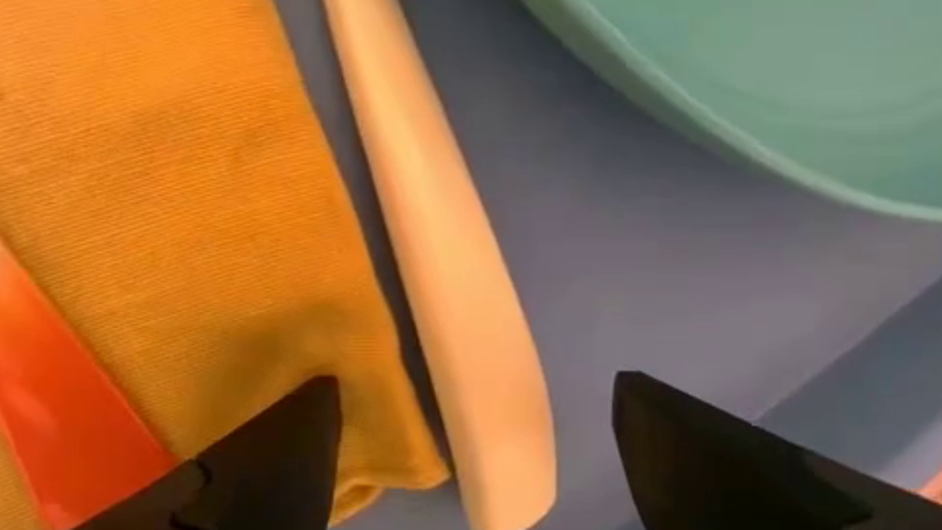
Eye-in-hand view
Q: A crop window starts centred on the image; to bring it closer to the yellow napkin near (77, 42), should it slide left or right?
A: left
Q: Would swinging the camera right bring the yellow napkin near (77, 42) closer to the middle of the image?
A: no
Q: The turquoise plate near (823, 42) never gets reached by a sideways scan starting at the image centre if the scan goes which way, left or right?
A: left
